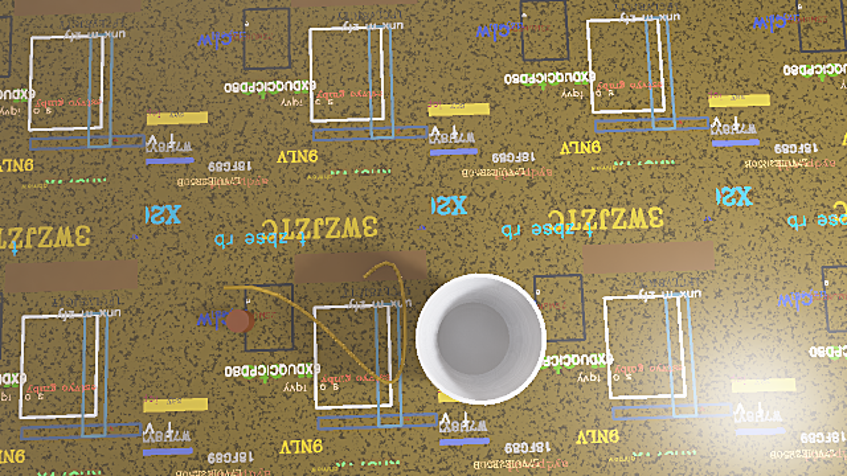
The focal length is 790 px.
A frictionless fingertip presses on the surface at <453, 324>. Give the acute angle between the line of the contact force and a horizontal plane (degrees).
90°.

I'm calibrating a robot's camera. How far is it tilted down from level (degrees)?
83°.

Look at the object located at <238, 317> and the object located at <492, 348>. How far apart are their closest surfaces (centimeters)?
14 centimeters.

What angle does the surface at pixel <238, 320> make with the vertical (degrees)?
89°.

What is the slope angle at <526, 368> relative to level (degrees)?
80°.

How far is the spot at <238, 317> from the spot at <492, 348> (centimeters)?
20 centimeters.

